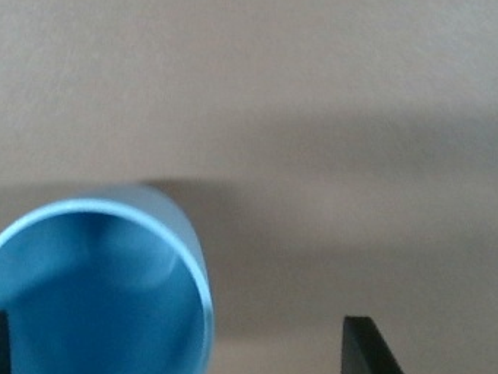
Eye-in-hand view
Lateral offset direction of the cup located at (83, 338) relative to the TCP: left or right? Answer: left
Would a 3 cm advance of the TCP along its approach vector fall short of the cup located at (83, 338)? Answer: yes
